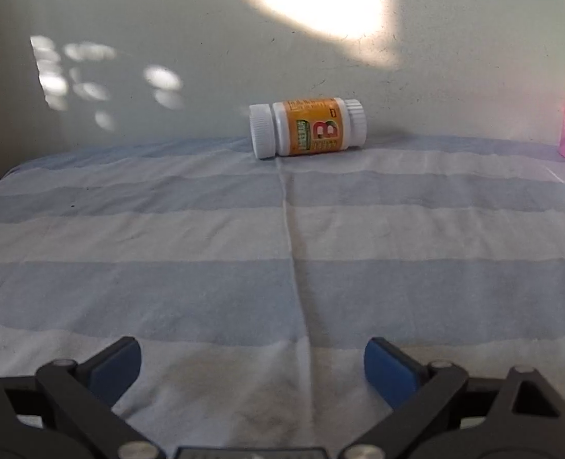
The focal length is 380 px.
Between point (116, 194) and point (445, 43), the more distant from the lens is point (445, 43).
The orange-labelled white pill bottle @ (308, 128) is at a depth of 340 mm.
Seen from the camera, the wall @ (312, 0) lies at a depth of 350 mm.
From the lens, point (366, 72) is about 390 mm away.
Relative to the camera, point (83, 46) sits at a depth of 375 mm.
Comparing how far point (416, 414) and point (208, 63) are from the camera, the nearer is point (416, 414).
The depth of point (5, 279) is 220 mm.
